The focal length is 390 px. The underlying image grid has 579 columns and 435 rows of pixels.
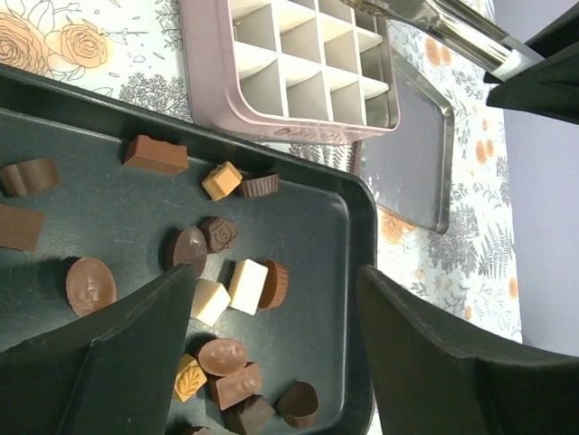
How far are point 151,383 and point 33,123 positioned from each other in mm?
183

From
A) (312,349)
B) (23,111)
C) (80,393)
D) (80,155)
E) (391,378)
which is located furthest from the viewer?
(312,349)

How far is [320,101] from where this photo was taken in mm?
304

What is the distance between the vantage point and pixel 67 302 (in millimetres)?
215

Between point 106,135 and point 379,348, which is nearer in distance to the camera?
point 379,348

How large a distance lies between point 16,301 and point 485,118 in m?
0.673

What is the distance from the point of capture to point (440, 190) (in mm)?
515

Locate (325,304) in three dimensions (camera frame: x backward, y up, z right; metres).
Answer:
(-0.354, -0.079, 0.033)

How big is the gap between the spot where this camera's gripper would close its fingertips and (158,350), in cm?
5.7

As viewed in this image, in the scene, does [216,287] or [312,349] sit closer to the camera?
[216,287]

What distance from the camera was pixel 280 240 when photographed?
32.4 cm

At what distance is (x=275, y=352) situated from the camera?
1.021ft

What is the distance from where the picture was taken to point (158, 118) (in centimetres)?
23.6

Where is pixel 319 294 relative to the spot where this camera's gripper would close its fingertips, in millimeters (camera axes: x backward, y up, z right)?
(-202, -49, 33)

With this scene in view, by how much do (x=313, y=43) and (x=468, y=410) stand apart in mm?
294

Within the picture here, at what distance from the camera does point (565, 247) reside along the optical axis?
688 mm

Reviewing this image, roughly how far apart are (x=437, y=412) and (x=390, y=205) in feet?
1.226

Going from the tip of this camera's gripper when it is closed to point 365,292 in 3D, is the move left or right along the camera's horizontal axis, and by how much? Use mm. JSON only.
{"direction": "right", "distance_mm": 31}

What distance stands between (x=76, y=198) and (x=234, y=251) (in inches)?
4.52

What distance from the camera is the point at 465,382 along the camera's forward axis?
0.063 m

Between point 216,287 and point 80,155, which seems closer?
point 80,155

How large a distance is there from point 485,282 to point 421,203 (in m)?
0.211

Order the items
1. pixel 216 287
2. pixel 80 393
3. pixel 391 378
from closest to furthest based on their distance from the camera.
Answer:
pixel 80 393 < pixel 391 378 < pixel 216 287

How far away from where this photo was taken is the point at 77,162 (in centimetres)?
22.5

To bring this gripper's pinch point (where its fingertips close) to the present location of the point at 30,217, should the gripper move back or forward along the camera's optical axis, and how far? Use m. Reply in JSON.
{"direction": "forward", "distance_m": 0.043}

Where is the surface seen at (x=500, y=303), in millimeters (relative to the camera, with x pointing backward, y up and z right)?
(-627, -138, 341)

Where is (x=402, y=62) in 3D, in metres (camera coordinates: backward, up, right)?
(-0.466, 0.185, 0.134)
